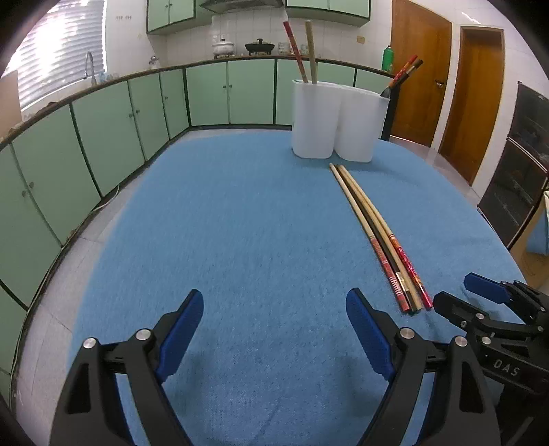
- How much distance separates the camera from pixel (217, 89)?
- About 1.66 m
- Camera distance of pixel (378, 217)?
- About 0.22 m
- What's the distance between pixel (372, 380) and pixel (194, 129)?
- About 2.44 m
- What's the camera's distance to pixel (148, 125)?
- About 1.28 m
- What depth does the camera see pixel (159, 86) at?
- About 1.25 m
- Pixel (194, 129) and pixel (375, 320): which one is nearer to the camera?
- Pixel (375, 320)
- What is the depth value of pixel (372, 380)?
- About 0.10 m
